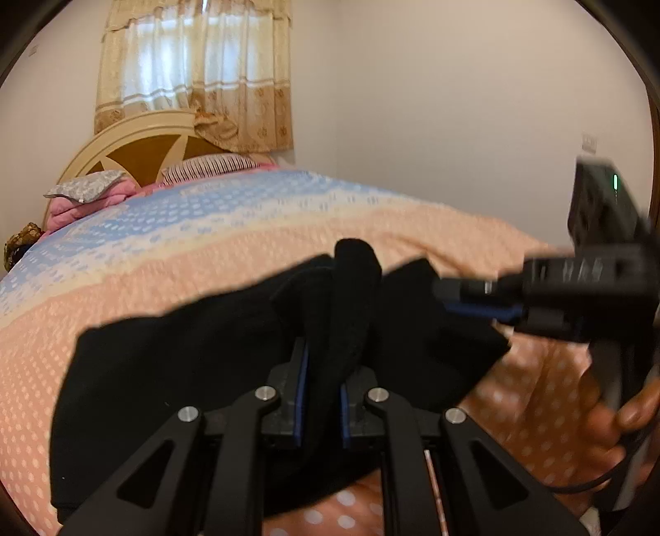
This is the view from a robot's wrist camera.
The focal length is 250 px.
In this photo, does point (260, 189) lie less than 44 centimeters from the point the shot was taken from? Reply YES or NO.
NO.
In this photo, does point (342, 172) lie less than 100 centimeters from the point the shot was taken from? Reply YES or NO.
NO.
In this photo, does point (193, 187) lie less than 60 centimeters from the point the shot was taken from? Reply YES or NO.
NO.
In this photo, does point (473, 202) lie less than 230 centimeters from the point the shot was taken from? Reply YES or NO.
YES.
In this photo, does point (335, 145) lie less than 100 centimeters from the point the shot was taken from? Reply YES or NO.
NO.
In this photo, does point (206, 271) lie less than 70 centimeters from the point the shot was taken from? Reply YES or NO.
YES.
